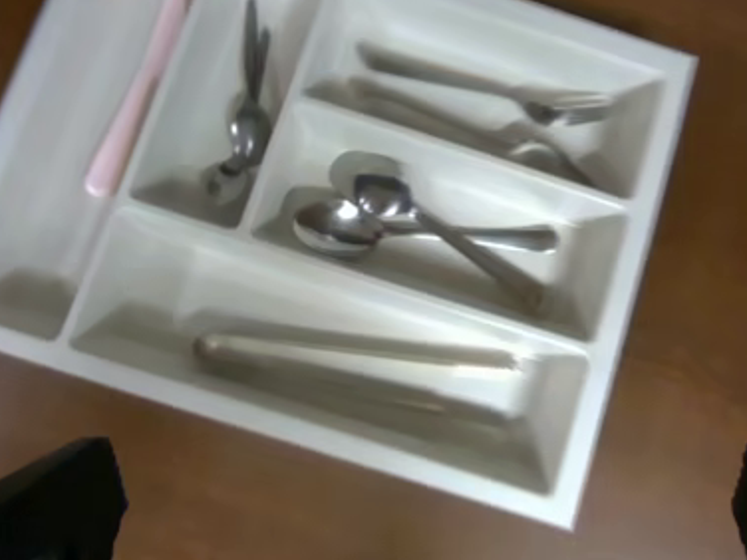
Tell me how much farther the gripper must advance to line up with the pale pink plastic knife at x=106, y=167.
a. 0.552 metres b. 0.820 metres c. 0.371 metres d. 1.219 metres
c
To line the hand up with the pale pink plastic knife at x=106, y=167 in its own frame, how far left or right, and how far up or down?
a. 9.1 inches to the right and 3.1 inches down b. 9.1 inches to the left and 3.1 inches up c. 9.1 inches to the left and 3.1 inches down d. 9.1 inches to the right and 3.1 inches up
c
